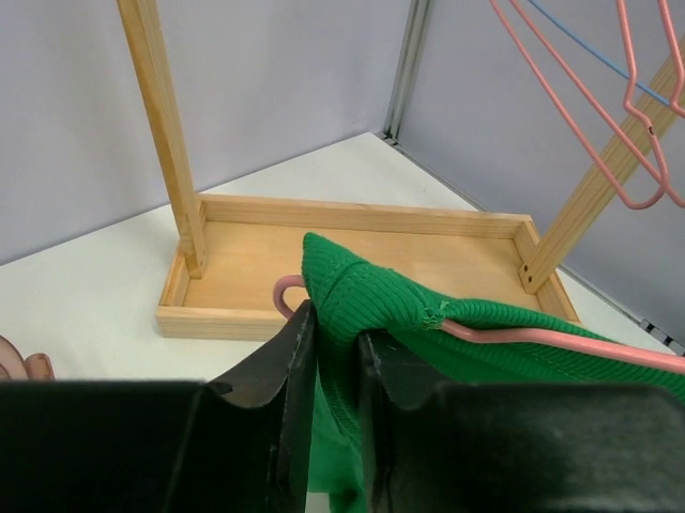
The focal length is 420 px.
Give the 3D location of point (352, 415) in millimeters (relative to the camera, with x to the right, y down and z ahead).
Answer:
(3, 50, 133)

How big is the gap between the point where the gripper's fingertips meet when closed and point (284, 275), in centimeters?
49.7

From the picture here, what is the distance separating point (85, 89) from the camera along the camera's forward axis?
529mm

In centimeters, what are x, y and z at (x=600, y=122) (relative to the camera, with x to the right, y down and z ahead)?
(40.1, -21.6, 64.4)

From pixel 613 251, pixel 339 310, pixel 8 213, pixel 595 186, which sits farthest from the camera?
pixel 613 251

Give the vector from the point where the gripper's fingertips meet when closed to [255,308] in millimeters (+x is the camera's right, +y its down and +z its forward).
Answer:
(-124, 48, 441)

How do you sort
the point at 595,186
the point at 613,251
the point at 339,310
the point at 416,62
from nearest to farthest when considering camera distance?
the point at 339,310, the point at 595,186, the point at 613,251, the point at 416,62

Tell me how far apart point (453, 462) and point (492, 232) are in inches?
29.47

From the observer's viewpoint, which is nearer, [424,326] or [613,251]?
[424,326]

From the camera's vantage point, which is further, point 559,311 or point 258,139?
point 258,139

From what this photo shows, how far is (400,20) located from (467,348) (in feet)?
2.728

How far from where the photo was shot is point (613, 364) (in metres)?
0.139

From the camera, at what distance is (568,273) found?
2.479ft

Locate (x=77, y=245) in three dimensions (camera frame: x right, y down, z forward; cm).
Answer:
(-41.2, -2.4, 63.9)

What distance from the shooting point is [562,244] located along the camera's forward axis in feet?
1.931

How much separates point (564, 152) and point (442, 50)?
310 millimetres

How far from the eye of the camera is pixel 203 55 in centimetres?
60.1

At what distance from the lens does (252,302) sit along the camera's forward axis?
1.955ft

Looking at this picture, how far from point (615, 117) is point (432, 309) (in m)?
0.668

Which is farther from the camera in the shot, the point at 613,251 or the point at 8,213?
the point at 613,251

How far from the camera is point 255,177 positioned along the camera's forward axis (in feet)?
2.622

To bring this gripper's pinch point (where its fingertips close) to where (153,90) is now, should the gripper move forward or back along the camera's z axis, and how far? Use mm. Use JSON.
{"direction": "forward", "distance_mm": 241}

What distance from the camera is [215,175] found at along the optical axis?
2.490 feet

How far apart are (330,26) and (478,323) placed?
71.5 centimetres

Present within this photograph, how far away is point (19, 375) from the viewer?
1.288 ft

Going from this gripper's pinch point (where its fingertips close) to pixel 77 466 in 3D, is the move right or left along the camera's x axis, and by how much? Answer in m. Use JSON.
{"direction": "left", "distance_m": 0.018}

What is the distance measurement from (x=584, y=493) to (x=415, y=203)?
0.789 meters
